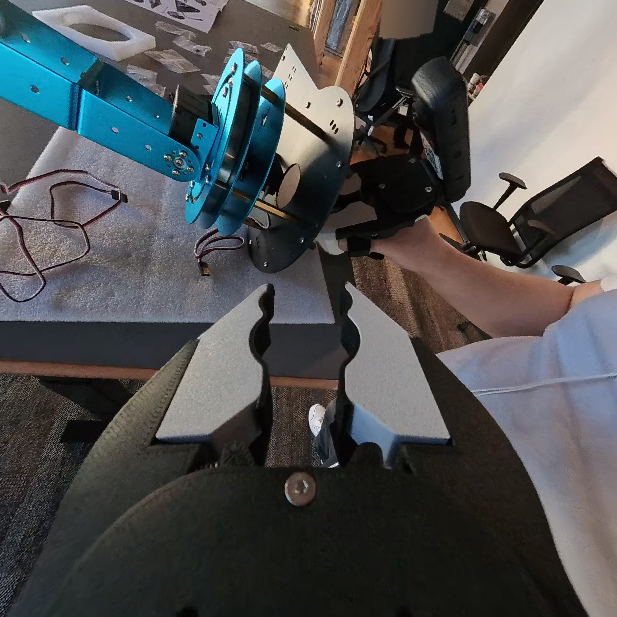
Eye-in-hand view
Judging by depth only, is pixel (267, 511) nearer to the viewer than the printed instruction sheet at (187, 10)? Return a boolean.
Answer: true
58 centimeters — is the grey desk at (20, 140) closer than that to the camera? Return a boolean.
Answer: true
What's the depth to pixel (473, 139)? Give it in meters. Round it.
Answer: 2.67 meters
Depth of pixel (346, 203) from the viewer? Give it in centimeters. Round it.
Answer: 26 centimeters
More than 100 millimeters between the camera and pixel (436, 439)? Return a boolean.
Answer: false
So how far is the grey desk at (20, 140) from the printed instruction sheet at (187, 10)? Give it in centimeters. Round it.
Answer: 63 centimeters
